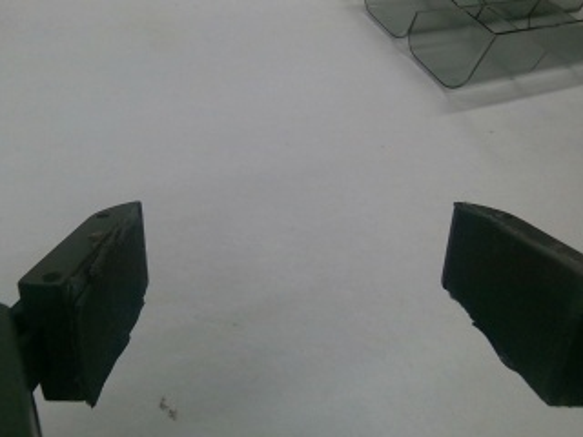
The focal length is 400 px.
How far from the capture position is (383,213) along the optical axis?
0.653 feet

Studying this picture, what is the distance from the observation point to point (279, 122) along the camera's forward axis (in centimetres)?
22.5

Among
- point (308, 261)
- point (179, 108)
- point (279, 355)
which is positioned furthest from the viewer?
point (179, 108)

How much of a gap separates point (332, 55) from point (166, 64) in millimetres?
112

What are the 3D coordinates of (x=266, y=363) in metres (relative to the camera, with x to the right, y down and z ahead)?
(-0.009, 0.054, 0.147)

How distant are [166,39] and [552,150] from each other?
0.251 metres

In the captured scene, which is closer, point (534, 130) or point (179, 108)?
point (179, 108)

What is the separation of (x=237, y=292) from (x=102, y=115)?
0.125 m

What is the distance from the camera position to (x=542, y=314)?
0.252 feet

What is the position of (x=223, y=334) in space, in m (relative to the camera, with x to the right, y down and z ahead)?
(-0.026, 0.044, 0.150)

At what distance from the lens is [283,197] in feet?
0.637

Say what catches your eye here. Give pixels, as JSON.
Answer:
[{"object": "clear box", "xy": [496, 37]}]

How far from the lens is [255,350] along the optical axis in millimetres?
149

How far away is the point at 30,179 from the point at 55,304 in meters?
0.144

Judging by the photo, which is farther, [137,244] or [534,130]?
[534,130]

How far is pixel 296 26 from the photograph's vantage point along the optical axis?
0.289 meters

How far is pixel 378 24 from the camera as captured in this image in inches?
12.12

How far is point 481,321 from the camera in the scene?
0.092m
